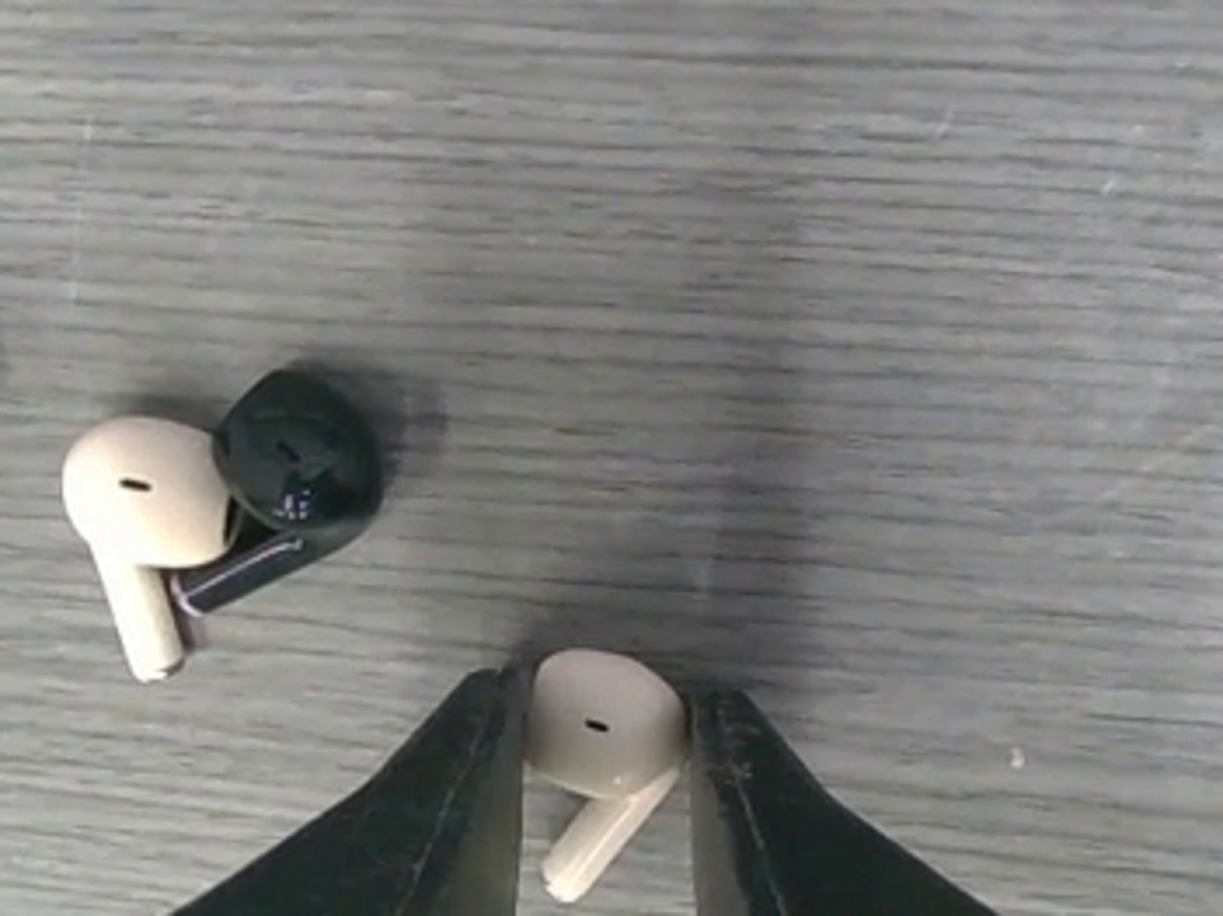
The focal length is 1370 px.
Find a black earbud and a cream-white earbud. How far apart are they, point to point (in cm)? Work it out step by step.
Black earbud: pixel (297, 454), depth ~ 13.4 cm
Cream-white earbud: pixel (608, 736), depth ~ 14.6 cm
Offset across the image ~ 4.2 cm
Depth offset = 14.6 - 13.4 = 1.2 cm
Distance = sqrt(offset across the image**2 + depth offset**2) = sqrt(4.2**2 + 1.2**2) = 4.4 cm
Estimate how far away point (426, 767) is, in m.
0.116
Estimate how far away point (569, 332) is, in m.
0.136
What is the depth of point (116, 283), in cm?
14.0
